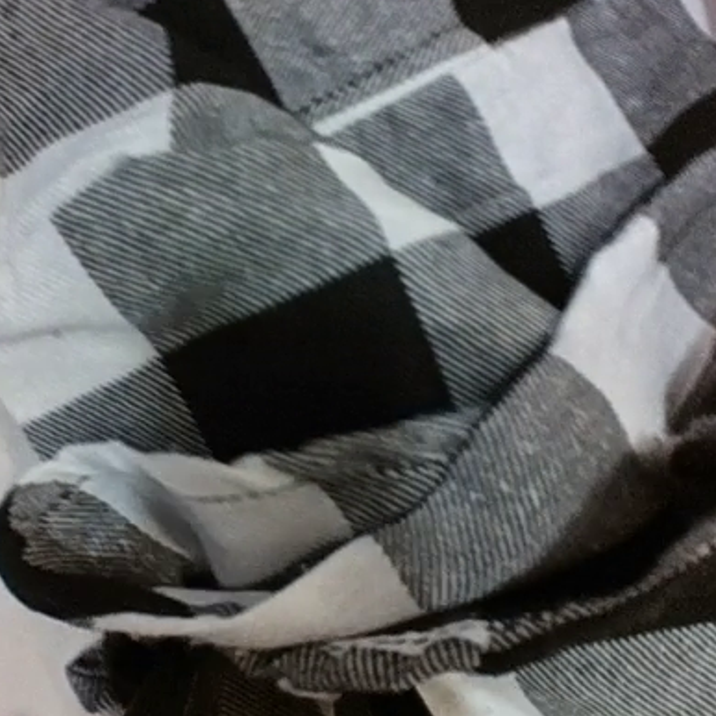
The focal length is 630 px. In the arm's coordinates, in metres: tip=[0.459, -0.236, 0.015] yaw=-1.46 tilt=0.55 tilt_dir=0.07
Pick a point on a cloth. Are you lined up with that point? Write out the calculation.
Cloth: pixel (409, 243)
Where the gripper would land: (277, 632)
Gap right in the picture ≈ 0.019 m
Gap up in the picture ≈ 0.060 m
Picture right, in the arm's axes = (cos(yaw), sin(yaw)) = (cos(-1.46), sin(-1.46)) = (0.111, -0.994)
Picture up, in the arm's axes = (-sin(yaw), cos(yaw)) = (0.994, 0.111)
Move = gap right * picture right + gap up * picture up = 0.019 * (0.111, -0.994) + 0.060 * (0.994, 0.111) = (0.062, -0.012) m
Target = tip + move = (0.459, -0.236) + (0.062, -0.012) = (0.521, -0.248) m
Length of the move = sqrt(0.062^2 + (-0.012)^2) = 0.063 m
Lined up (within 0.02 m)? 0.063 >= 0.02, so no
